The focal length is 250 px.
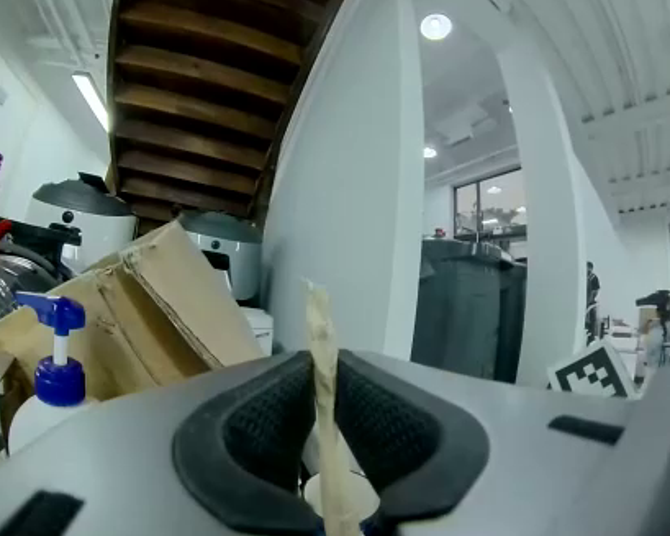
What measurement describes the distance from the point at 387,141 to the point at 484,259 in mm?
540

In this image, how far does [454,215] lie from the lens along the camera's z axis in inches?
259.67

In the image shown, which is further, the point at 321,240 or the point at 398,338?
the point at 321,240

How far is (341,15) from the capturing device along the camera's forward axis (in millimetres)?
1186

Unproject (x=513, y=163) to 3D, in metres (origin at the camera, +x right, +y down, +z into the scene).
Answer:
(4.344, -2.406, 4.898)

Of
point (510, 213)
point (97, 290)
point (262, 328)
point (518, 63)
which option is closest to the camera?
point (97, 290)

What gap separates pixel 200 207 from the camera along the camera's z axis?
6.284 feet

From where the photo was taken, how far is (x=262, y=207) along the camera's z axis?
2.189m

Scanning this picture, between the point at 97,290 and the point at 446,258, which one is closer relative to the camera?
the point at 97,290

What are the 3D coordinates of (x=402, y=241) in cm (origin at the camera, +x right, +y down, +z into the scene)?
(17.1, -6.5, 61.3)

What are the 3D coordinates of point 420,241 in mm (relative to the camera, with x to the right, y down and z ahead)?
(229, -68, 641)

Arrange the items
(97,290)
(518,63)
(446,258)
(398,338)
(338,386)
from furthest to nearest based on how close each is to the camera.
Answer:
(518,63) > (446,258) > (398,338) > (97,290) > (338,386)

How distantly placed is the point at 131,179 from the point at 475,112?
21.491ft

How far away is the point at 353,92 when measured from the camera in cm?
93.4

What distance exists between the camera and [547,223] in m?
0.917

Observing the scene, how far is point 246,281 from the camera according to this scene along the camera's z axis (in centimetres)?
118.7

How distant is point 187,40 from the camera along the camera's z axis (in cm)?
93.5

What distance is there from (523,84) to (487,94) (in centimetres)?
467.4

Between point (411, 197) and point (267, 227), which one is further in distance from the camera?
point (267, 227)

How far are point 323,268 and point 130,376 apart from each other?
2.677 feet

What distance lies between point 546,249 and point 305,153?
1.414 meters

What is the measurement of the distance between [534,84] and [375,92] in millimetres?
1002

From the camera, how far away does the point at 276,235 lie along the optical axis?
70.60 inches
